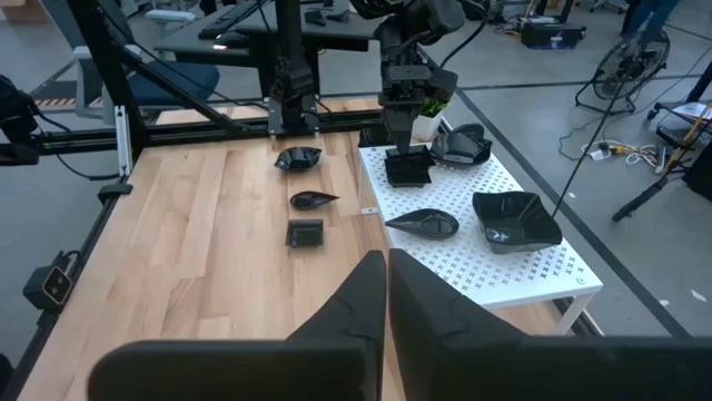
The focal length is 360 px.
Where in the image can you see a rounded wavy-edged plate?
[458,142]

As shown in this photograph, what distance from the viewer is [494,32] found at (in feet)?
14.611

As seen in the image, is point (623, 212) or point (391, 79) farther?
point (623, 212)

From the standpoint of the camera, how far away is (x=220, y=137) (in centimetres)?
86.1

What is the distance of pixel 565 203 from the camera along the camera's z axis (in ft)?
6.804

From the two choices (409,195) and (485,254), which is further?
(409,195)

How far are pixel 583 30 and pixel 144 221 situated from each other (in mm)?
4712

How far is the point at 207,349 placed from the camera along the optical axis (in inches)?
1.35

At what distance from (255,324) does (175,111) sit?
0.714m

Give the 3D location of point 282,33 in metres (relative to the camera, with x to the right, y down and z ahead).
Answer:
(-0.146, -0.345, 0.733)

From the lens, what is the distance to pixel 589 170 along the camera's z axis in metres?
2.308

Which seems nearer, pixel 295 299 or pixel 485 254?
pixel 485 254

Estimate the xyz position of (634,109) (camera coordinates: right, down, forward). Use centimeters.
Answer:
(234.0, -77.1, 296.0)

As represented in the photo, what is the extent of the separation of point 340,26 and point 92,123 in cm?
74.5

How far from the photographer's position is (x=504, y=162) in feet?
7.784

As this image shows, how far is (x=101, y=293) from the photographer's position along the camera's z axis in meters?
0.543

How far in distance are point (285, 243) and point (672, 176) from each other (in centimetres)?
272.1

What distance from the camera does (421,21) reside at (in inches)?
19.17
